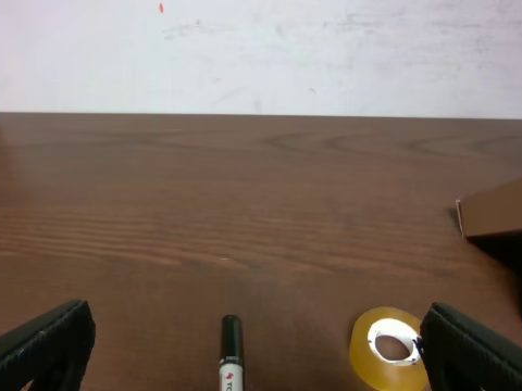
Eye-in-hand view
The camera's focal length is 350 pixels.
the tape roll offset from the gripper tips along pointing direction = 7.8 cm.
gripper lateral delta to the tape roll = Right by 8.5 cm.
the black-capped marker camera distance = 24.3 cm.
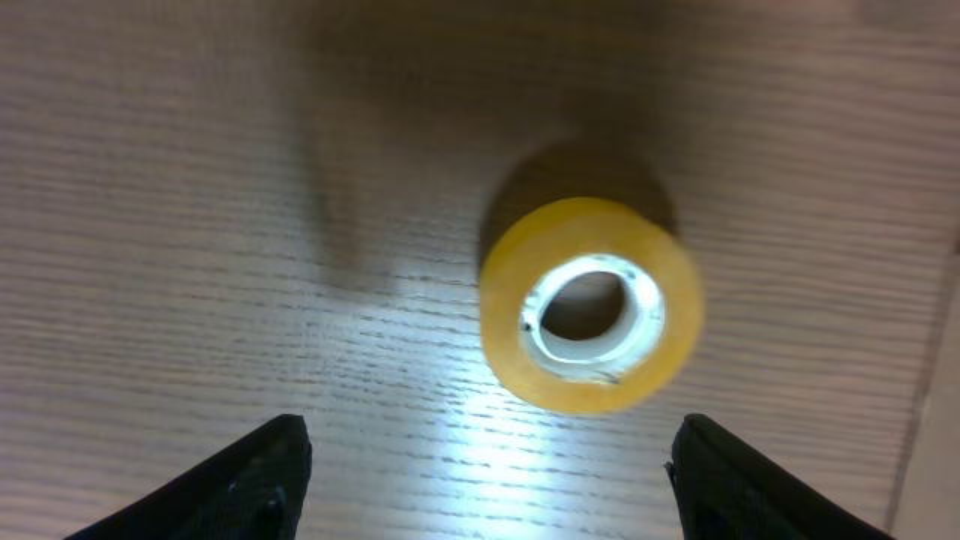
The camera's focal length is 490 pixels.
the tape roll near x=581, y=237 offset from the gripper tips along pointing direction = 3.6 cm.
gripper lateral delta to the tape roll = Right by 2.4 cm.
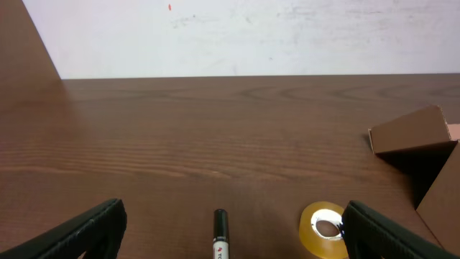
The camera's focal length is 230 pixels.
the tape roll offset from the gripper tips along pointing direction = 7.7 cm.
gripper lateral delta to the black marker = Left by 1.1 cm.
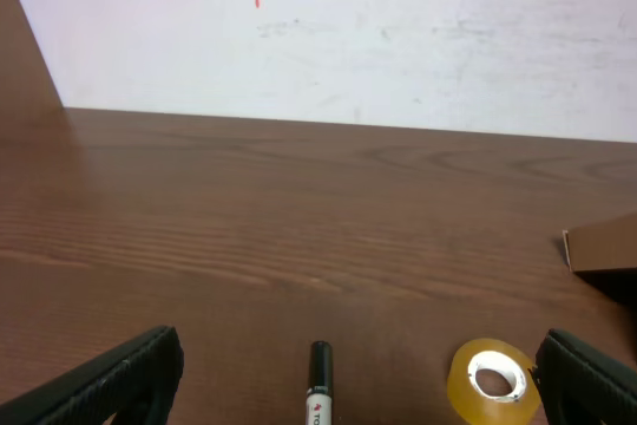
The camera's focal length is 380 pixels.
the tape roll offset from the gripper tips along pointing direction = 11.4 cm.
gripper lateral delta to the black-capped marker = Left by 2.2 cm.
